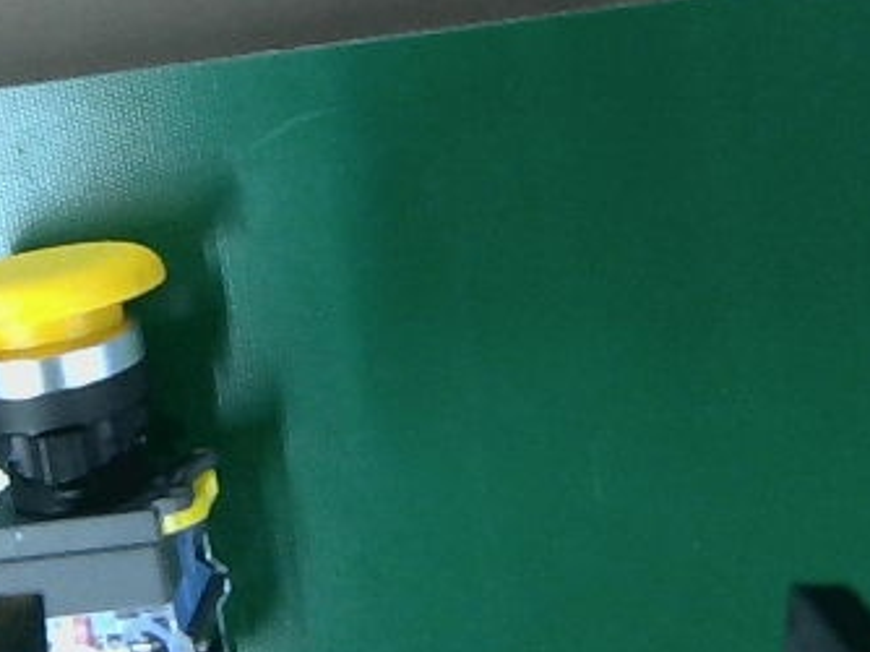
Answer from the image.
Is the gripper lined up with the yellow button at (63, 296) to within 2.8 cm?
no
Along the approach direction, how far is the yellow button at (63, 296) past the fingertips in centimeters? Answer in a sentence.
For the fingertips to be even with the yellow button at (63, 296), the arm must advance 4 cm.
